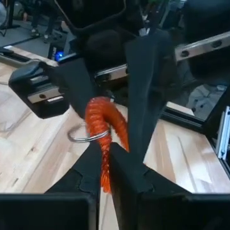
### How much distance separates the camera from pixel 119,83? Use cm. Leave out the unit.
18.0

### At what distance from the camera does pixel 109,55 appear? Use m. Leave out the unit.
0.166

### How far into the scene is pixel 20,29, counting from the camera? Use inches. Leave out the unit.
170.4

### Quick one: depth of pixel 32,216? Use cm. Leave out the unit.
3.5

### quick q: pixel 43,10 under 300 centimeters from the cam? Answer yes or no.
No

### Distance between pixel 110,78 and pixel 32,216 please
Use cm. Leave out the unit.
14.6

